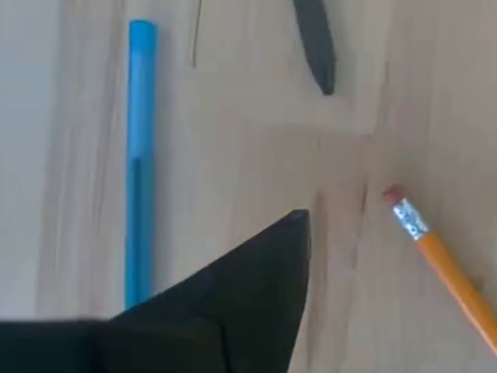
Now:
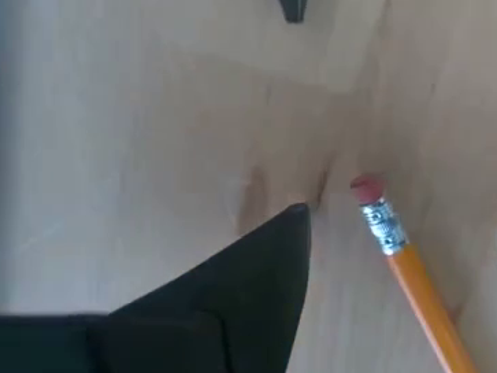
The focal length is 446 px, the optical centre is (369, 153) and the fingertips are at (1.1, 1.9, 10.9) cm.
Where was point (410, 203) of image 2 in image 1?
[427, 201]
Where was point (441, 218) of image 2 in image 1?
[454, 211]
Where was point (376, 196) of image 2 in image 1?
[399, 199]
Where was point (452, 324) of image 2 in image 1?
[478, 293]
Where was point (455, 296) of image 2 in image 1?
[476, 271]
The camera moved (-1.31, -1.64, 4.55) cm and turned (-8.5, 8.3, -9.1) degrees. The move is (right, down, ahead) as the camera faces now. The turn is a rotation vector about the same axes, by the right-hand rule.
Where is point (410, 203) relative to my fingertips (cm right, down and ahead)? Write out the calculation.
Match in image 1: (427, 201)
Lens distortion: small
Corrected for the turn = (427, 201) rotated by (8.5, -8.3, 9.1) degrees = (359, 138)
Parallax in y = 138 - 203 = -65 px
Pixels from centre = 138 - 153 = -15 px
Depth = (focal length · move down - pixels from centre · move ahead) / parallax = (446 · (-1.64) - (-15) · 4.55) / (-65) = (-731.44 - (-68.25)) / (-65) = -663.19 / (-65) = 10.2 cm
Right of the camera = (x - centre x) · depth / focal length = (410 - 369) · 10.2 / 446 = 0.9 cm
Down from the camera = (y - centre y) · depth / focal length = (203 - 153) · 10.2 / 446 = 1.1 cm
From the fingertips = (right, down, depth) - fingertips = (0.9, 1.1, 10.2) - (1.1, 1.9, 10.9) = (-0.2, -0.8, -0.7) cm
Between the fingers? yes
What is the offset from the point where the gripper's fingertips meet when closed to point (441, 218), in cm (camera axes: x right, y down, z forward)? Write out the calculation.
Match in image 1: (454, 211)
Lens distortion: small
Corrected for the turn = (454, 211) rotated by (8.5, -8.3, 9.1) degrees = (383, 152)
Parallax in y = 152 - 218 = -66 px
Pixels from centre = 152 - 153 = -1 px
Depth = (focal length · move down - pixels from centre · move ahead) / parallax = (446 · (-1.64) - (-1) · 4.55) / (-66) = (-731.44 - (-4.55)) / (-66) = -726.89 / (-66) = 11.0 cm
Right of the camera = (x - centre x) · depth / focal length = (441 - 369) · 11.0 / 446 = 1.8 cm
Down from the camera = (y - centre y) · depth / focal length = (218 - 153) · 11.0 / 446 = 1.6 cm
From the fingertips = (right, down, depth) - fingertips = (1.8, 1.6, 11.0) - (1.1, 1.9, 10.9) = (0.7, -0.3, 0.1) cm
Between the fingers? yes
